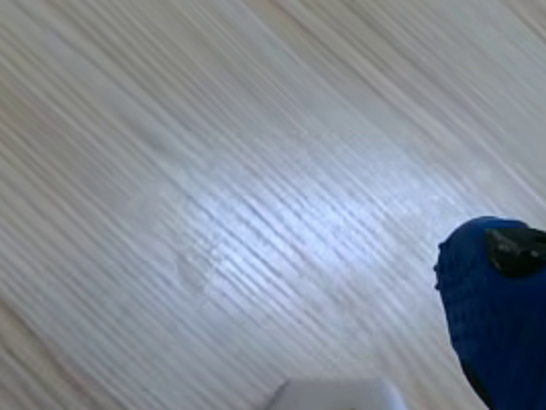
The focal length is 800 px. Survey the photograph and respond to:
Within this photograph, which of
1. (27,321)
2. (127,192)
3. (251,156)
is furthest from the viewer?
(251,156)

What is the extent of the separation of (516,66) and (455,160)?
0.059 metres

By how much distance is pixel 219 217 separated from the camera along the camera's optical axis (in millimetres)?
304

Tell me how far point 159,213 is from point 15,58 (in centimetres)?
8.0

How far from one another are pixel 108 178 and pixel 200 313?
0.198 feet

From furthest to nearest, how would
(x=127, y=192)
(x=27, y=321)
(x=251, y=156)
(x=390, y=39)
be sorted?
(x=390, y=39) → (x=251, y=156) → (x=127, y=192) → (x=27, y=321)

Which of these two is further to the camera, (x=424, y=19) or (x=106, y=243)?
(x=424, y=19)

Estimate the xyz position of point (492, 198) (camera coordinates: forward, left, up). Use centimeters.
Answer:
(34.7, -9.1, 0.2)

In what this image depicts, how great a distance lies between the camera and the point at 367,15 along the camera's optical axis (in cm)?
35.2

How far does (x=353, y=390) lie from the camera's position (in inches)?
9.56

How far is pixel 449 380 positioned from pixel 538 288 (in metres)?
0.234

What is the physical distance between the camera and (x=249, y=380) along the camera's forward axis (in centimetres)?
29.1

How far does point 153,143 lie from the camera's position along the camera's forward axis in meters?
0.303

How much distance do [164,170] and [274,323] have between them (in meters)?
0.071

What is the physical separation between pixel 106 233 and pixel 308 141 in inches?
3.58

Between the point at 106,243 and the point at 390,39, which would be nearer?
the point at 106,243

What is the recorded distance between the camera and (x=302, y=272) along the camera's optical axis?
1.016 feet

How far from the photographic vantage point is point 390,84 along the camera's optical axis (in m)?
0.346

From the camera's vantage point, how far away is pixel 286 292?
30.5cm

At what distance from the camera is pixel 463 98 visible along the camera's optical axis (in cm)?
35.6

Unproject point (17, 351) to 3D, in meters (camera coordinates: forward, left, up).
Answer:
(0.267, 0.088, -0.051)

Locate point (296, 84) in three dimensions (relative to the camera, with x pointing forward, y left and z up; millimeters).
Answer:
(331, -9, 49)
